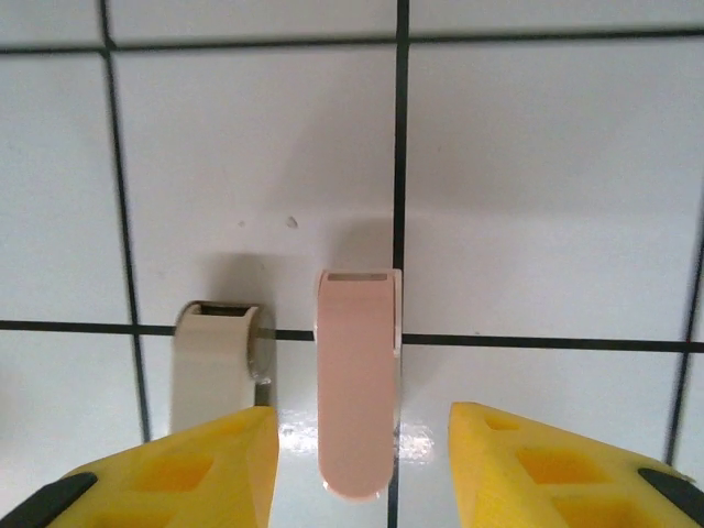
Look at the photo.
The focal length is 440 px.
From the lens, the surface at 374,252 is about 6.0 inches away.
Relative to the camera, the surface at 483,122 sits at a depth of 5.5 inches.
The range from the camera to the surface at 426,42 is 5.4 inches.
